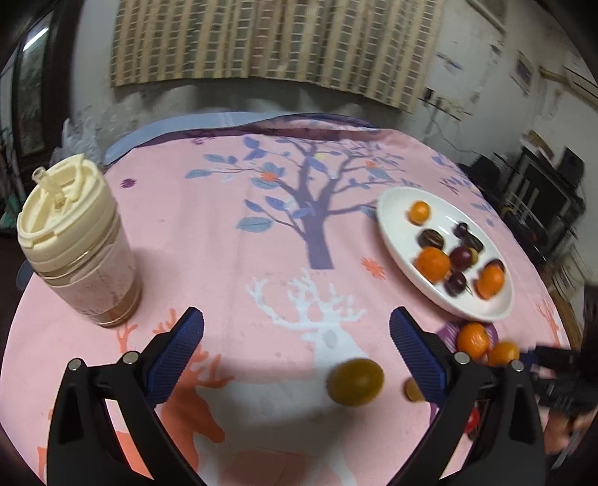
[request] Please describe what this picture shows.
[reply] The picture shows a table covered with a patterned cloth, on which there are a lidded container, a white plate of round fruit and several loose fruits, with dark gripper fingers in the foreground.
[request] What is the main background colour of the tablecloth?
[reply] The main background colour of the tablecloth is pink.
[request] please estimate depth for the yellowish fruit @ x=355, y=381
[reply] 131 millimetres
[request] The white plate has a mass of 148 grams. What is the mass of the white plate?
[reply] The mass of the white plate is 148 grams.
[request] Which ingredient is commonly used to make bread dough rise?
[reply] Yeast
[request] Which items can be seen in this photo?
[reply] Tablecloth, lidded container, plate, fruits, curtain, gripper fingers
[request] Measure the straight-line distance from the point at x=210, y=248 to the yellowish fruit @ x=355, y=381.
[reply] 181 millimetres
